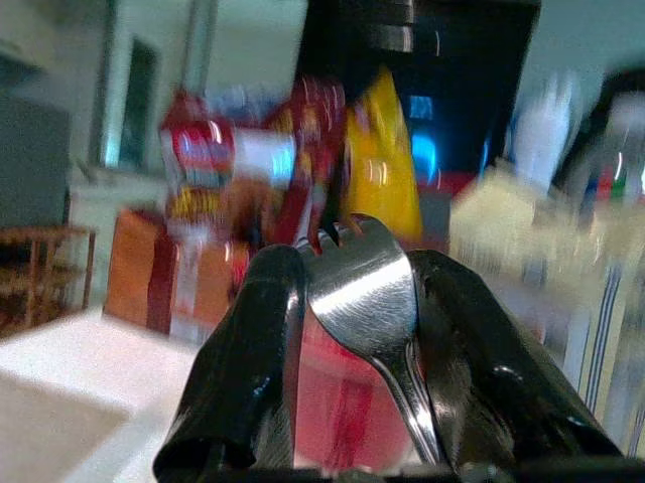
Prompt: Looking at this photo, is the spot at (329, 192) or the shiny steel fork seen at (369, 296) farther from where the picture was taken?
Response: The spot at (329, 192), it's more distant.

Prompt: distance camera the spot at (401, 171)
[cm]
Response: Maybe 36.2 cm.

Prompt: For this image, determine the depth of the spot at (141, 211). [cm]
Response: Estimated at 42.9 cm.

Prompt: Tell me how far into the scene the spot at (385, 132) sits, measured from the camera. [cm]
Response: It's about 36.0 cm away.

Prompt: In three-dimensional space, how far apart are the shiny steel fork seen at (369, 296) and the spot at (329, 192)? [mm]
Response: Approximately 293 mm.

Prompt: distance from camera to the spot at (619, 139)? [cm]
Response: It's about 33.8 cm away.

